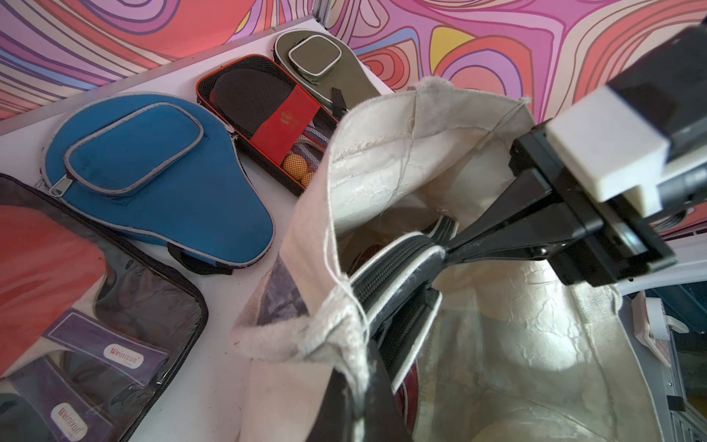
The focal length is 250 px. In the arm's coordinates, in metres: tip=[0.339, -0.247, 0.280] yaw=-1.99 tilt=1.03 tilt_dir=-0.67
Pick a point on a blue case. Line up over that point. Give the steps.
Blue case: pixel (141, 164)
Spot straight below the gripper: (275, 363)
Offset right in the image ≈ -0.198 m
Offset up in the image ≈ 0.205 m
Image right, in the arm's axes = (cos(yaw), sin(yaw)) = (cos(-1.99), sin(-1.99)) = (-0.407, -0.913)
Image up, in the arm's axes = (-sin(yaw), cos(yaw)) = (0.913, -0.407)
Move = offset right × image right + offset up × image up = -0.198 × (-0.407, -0.913) + 0.205 × (0.913, -0.407) = (0.268, 0.097) m
Target = tip + move = (0.339, -0.247) + (0.268, 0.097) = (0.607, -0.150) m
Distance to move = √(0.268² + 0.097²) = 0.285 m
Lined up already (within 0.02 m)? 0.285 ≥ 0.02, so no
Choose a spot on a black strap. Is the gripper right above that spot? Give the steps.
Black strap: pixel (192, 263)
Spot straight below the gripper: (275, 363)
Offset right in the image ≈ -0.117 m
Offset up in the image ≈ 0.105 m
Image right, in the arm's axes = (cos(yaw), sin(yaw)) = (cos(-1.99), sin(-1.99)) = (-0.407, -0.913)
Image up, in the arm's axes = (-sin(yaw), cos(yaw)) = (0.913, -0.407)
Move = offset right × image right + offset up × image up = -0.117 × (-0.407, -0.913) + 0.105 × (0.913, -0.407) = (0.143, 0.064) m
Target = tip + move = (0.339, -0.247) + (0.143, 0.064) = (0.482, -0.183) m
Distance to move = √(0.143² + 0.064²) = 0.157 m
Lined up (within 0.02 m)? 0.157 ≥ 0.02, so no
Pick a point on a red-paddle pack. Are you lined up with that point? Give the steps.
Red-paddle pack: pixel (283, 126)
Spot straight below the gripper: (275, 363)
Offset right in the image ≈ -0.039 m, ignoring height (the point only appears right of the landing spot because of the viewpoint)
Offset up in the image ≈ 0.337 m
Image right, in the arm's axes = (cos(yaw), sin(yaw)) = (cos(-1.99), sin(-1.99)) = (-0.407, -0.913)
Image up, in the arm's axes = (-sin(yaw), cos(yaw)) = (0.913, -0.407)
Move = offset right × image right + offset up × image up = -0.039 × (-0.407, -0.913) + 0.337 × (0.913, -0.407) = (0.324, -0.102) m
Target = tip + move = (0.339, -0.247) + (0.324, -0.102) = (0.663, -0.349) m
Distance to move = √(0.324² + (-0.102)²) = 0.340 m
Lined up (within 0.02 m)? 0.340 ≥ 0.02, so no
